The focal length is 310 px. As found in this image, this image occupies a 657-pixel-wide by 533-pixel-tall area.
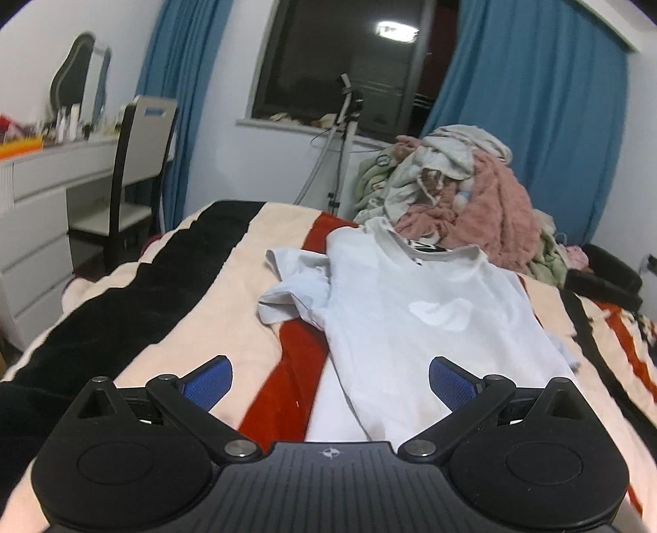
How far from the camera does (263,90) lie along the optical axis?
154.8 centimetres

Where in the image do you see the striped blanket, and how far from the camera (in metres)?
[164, 311], 0.297 metres

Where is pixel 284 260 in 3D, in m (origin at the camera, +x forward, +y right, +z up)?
(0.424, -0.066, 0.032)

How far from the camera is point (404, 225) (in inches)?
47.59

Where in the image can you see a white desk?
[44,180]

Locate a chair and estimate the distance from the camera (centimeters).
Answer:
(135, 164), 99.1 centimeters

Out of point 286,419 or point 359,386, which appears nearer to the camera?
point 286,419

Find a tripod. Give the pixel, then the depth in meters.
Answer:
[350, 130], 1.250 meters

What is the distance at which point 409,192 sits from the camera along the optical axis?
1.21 metres

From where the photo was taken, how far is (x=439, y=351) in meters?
0.35

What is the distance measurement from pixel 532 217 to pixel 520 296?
0.91m

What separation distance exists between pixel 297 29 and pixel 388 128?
857 millimetres

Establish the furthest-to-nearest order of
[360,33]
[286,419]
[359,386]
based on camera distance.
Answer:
[360,33] → [359,386] → [286,419]

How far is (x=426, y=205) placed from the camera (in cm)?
119.7

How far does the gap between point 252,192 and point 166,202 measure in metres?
0.56

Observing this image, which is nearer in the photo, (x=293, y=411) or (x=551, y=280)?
(x=293, y=411)

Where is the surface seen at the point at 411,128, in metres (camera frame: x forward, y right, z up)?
(1.617, 0.471, 0.920)

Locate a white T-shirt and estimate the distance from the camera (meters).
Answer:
(414, 328), 0.390 meters

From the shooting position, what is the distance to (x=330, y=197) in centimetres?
148.6

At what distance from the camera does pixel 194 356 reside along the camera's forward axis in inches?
10.39

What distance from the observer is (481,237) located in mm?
1039

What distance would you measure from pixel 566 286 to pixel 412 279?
3.419 feet
